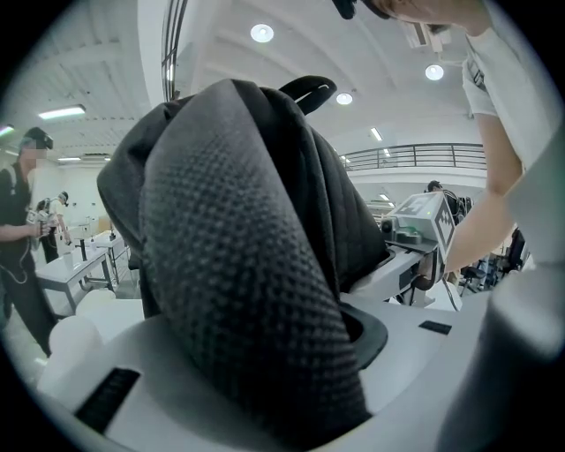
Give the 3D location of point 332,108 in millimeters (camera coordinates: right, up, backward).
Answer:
(1727, 4166, -3658)

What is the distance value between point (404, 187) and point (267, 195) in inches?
205.44

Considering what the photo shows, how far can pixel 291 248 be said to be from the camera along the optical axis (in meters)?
0.082

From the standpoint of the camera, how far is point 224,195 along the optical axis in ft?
0.261

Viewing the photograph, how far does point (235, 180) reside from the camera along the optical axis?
0.085 m

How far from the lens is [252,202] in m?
0.083

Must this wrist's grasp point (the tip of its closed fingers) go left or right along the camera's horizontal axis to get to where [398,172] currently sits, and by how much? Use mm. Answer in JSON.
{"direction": "right", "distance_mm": 3558}

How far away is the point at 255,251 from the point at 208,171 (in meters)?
0.063

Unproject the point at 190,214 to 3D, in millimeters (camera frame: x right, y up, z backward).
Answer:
(-57, 7, -72)

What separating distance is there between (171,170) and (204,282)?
7.9cm

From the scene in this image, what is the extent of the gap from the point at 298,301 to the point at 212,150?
121 millimetres

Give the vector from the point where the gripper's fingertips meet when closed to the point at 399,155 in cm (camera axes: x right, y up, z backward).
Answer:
(380.7, 235.3, -315.5)

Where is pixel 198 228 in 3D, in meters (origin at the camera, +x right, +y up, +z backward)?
(-0.051, -0.002, -0.071)

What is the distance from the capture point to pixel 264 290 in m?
0.071

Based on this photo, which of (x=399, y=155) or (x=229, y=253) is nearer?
(x=229, y=253)

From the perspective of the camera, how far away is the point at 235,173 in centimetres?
8.6

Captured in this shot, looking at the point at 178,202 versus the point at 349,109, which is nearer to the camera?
the point at 178,202

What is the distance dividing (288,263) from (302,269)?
0.40 inches

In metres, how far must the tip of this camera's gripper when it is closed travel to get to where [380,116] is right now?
5.471

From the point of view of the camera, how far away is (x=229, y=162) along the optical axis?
8.8 cm

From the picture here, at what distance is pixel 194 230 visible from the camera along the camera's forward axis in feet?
0.230

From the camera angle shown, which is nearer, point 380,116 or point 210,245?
point 210,245

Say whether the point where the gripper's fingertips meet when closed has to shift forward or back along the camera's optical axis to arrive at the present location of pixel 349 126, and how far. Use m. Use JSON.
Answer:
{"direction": "forward", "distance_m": 3.835}

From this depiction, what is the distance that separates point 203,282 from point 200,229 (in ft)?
0.098

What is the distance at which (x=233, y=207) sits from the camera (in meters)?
0.079
